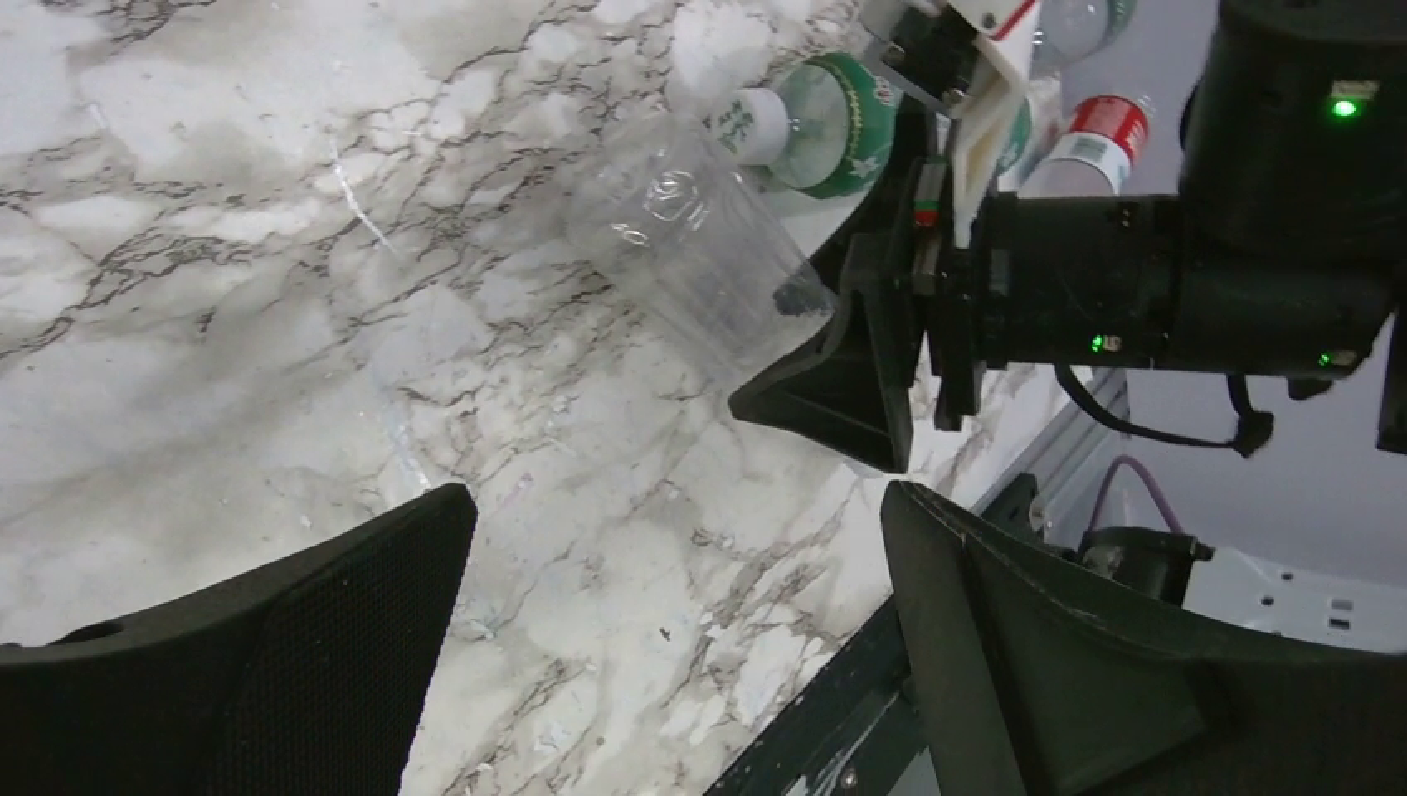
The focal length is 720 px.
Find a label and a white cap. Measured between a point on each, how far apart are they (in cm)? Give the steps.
Label: at (1105, 136), depth ≈ 52.5 cm
White cap: at (749, 125), depth ≈ 29.0 cm
Gap across the image ≈ 28.8 cm
Depth gap = 52.5 − 29.0 = 23.5 cm
Distance = √(gap across the image² + depth gap²) = √(28.8² + 23.5²) = 37.2 cm
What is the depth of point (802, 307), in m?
0.341
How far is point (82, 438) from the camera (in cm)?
19.0
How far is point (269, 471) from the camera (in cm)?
22.0
